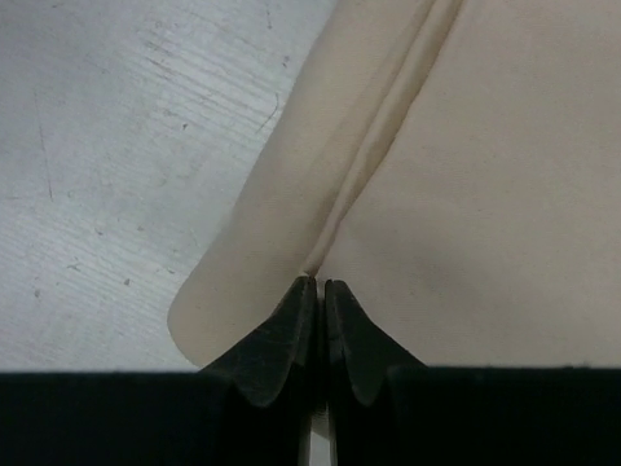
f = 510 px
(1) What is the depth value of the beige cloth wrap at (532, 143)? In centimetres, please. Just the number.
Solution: 22.9
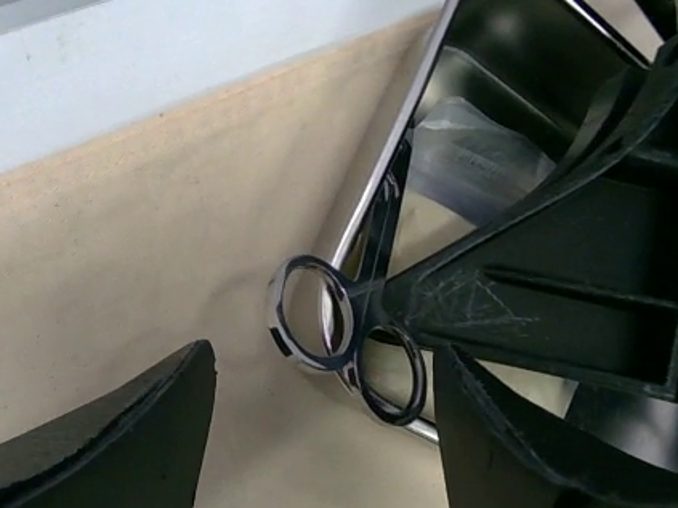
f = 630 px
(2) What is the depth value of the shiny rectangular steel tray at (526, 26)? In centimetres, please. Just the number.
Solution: 22.6
